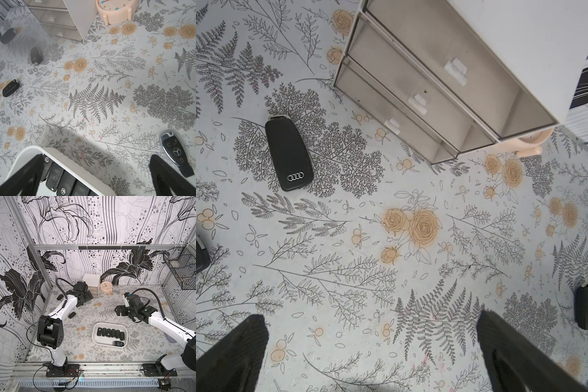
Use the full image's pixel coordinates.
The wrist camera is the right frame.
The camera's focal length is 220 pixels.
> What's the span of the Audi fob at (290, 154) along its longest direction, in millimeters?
roughly 68 mm
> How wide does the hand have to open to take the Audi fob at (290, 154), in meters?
roughly 0.034 m
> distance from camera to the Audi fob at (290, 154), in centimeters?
roughly 20.9 cm
